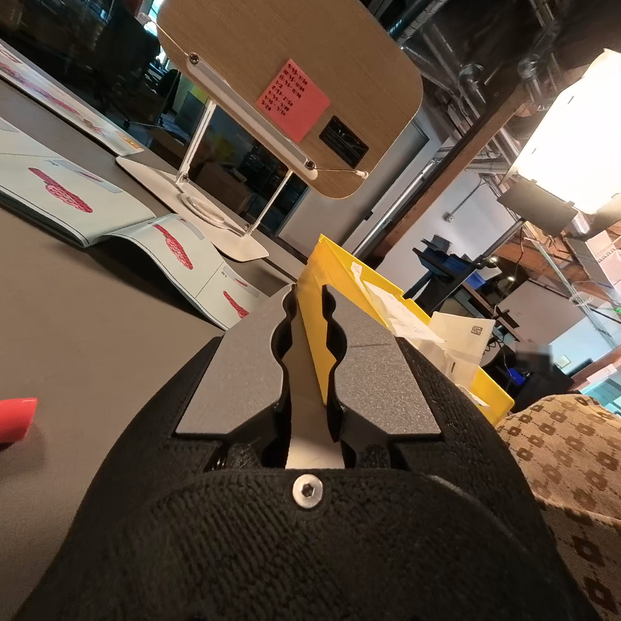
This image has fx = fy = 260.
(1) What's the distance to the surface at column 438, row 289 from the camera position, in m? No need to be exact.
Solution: 2.54 m.
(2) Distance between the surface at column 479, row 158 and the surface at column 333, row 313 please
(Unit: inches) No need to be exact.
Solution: 175 in.
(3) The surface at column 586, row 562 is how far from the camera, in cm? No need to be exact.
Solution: 20 cm.
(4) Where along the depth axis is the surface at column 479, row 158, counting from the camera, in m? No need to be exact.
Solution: 3.40 m.
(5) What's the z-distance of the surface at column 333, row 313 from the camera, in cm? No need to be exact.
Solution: 11 cm.
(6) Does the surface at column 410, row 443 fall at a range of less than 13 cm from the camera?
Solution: Yep.
